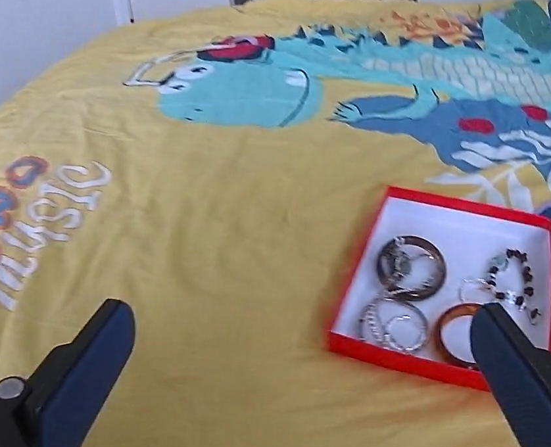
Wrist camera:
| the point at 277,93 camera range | 72.9 centimeters |
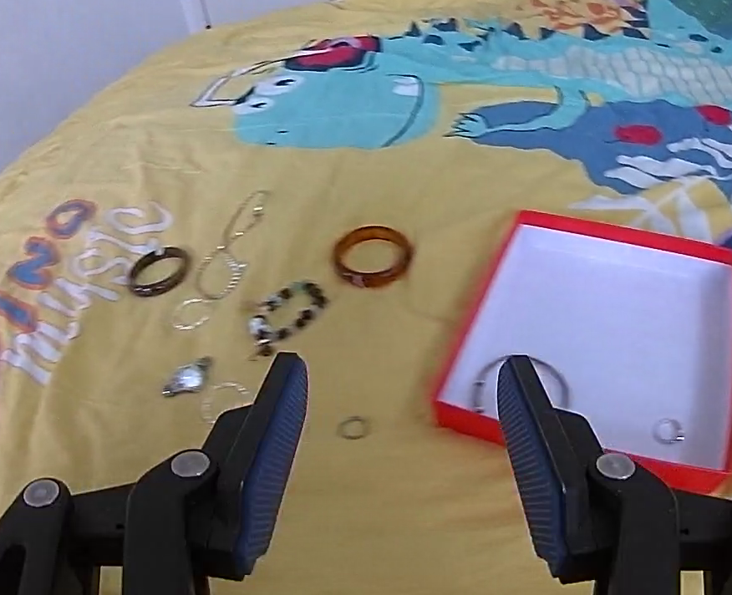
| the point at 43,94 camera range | 161.2 centimeters |
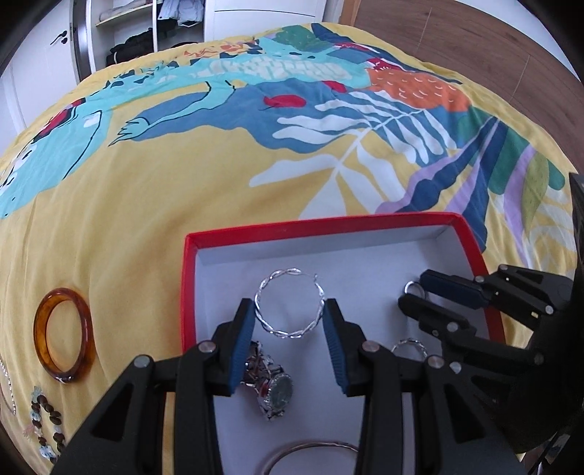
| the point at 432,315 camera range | 11.4 centimeters |
